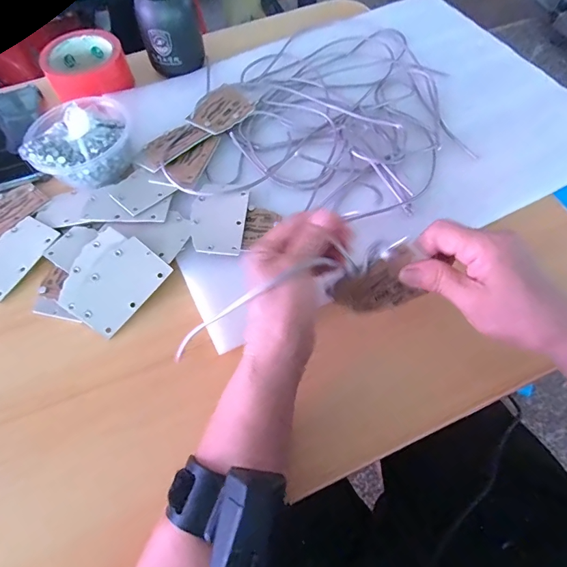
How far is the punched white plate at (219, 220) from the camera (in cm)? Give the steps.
Edges: (219, 194), (219, 255)
True span ≈ 6.0 cm
Span in pixels = 255 - 194 = 61 px
Focal length ≈ 390 px
Depth = focal length · true span / span in pixels = 390 · 6.0 / 61 = 38.4 cm
